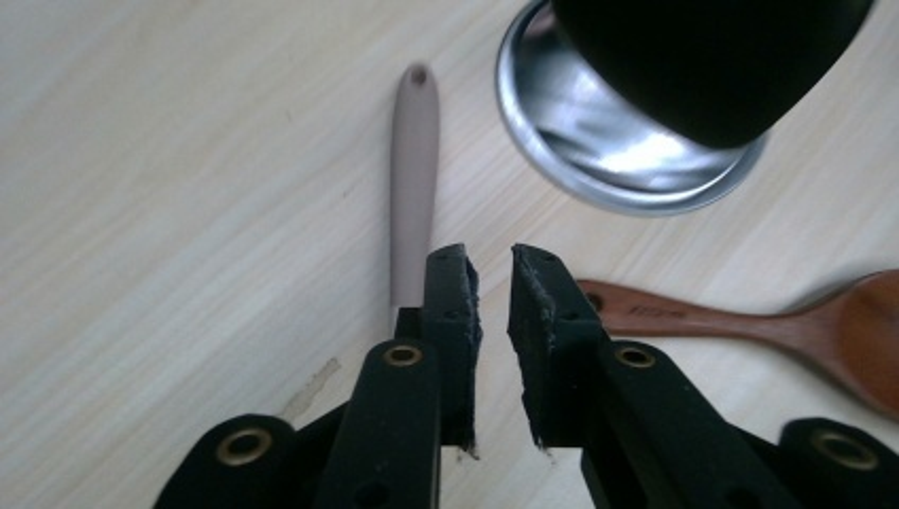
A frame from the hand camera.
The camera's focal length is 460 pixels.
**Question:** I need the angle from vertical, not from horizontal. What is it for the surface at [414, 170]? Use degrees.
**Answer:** 80°

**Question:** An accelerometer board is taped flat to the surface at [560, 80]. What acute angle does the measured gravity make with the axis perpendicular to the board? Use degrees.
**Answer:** 4°

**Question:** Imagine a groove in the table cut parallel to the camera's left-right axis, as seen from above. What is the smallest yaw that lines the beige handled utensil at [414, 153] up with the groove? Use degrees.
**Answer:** 90°

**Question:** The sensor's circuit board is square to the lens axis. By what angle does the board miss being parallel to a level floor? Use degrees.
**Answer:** 14°

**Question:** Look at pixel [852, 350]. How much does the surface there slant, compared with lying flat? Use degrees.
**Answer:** 9°

